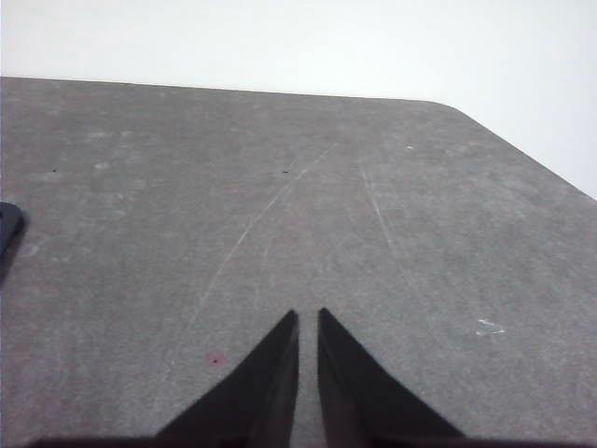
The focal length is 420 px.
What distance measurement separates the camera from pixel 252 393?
78 millimetres

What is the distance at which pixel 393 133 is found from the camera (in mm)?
627

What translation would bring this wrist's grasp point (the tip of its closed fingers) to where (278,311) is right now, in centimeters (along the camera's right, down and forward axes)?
(-2.0, 3.1, 16.7)

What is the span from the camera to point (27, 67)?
61.1cm

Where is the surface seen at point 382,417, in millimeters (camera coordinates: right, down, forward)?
(13, 32, 70)

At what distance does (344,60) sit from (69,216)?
50.7 cm

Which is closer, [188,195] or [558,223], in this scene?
[188,195]

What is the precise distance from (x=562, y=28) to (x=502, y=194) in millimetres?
408

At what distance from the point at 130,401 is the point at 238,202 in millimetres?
215

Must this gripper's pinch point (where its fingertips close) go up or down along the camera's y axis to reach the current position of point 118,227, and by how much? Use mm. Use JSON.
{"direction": "up", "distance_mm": 26}

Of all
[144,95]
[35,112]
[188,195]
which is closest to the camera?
[188,195]

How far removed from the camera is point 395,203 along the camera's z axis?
445mm

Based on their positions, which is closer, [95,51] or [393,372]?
[393,372]

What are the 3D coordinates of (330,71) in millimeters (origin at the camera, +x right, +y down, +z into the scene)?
(41, -253, 702)

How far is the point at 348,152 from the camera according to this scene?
1.772 ft

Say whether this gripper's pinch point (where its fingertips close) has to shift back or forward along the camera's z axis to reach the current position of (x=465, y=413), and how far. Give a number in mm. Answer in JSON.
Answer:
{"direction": "forward", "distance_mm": 120}

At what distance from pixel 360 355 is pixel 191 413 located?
3.8cm

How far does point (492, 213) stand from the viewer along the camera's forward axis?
0.455m

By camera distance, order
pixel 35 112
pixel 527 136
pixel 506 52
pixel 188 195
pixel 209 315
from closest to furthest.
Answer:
pixel 209 315 → pixel 188 195 → pixel 35 112 → pixel 506 52 → pixel 527 136

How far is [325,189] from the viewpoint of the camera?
17.61 inches

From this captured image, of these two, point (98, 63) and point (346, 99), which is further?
point (346, 99)

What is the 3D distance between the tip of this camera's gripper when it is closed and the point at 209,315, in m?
0.172

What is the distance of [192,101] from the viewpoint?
0.621m

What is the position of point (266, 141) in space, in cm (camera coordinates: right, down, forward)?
(-5.1, -10.4, 53.5)

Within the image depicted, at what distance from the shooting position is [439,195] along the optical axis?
0.474 meters

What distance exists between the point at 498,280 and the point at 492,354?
0.090 m

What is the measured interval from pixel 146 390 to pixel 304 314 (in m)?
0.109
